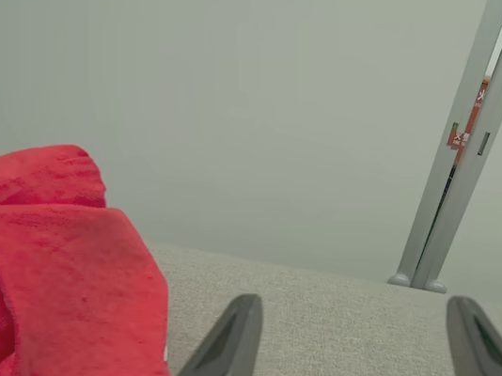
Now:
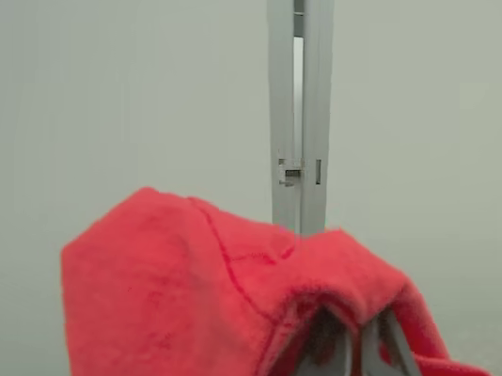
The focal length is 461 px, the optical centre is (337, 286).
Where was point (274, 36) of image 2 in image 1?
[484, 18]
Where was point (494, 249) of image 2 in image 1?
out of view
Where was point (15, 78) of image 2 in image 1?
[267, 3]
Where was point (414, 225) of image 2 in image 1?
out of view
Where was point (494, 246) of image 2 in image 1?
out of view
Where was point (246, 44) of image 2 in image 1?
[460, 18]
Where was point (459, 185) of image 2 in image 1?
out of view
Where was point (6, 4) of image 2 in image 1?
out of view
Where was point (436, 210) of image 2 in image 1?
out of view
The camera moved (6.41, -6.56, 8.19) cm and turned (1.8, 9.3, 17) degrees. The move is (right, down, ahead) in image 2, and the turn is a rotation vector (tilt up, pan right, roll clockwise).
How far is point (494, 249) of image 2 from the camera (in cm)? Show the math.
In image 1: out of view, so can't triangulate
Depth ≈ 79.3 cm
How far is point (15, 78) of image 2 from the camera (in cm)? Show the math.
In image 1: (267, 3)
Lens distortion: too large to triangulate
Depth ≈ 48.4 cm
